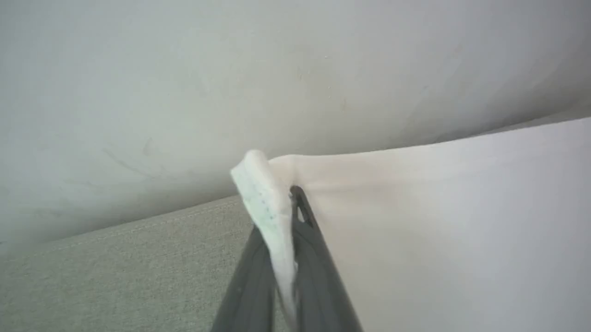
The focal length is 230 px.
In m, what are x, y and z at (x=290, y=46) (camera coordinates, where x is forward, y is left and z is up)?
(0.181, 0.003, 0.091)

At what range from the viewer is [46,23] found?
136mm

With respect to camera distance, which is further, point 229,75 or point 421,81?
point 421,81

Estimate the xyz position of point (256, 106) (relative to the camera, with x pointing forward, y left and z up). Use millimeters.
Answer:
(229, 37, 54)

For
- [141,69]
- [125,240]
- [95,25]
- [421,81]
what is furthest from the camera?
[421,81]

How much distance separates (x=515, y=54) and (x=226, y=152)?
13.39 inches

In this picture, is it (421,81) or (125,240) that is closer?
(125,240)

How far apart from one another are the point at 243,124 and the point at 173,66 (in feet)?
0.294

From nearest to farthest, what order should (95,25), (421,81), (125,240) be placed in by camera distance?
1. (95,25)
2. (125,240)
3. (421,81)

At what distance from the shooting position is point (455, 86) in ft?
0.845

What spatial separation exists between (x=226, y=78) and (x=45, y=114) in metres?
0.161

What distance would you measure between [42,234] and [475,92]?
0.588 meters

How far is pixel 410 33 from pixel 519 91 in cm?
22.1

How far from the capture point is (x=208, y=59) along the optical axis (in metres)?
0.177

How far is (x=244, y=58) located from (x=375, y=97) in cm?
14.7

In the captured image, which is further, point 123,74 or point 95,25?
point 123,74

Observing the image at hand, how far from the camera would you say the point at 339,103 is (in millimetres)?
249

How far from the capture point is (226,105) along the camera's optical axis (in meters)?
0.221

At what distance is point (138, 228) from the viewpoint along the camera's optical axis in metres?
0.208

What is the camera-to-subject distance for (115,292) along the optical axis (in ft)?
0.577

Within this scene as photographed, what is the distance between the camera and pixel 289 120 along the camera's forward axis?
0.840 ft

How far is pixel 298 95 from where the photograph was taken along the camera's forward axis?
8.91 inches

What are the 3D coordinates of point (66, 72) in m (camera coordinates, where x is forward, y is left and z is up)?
(0.162, 0.169, 0.065)
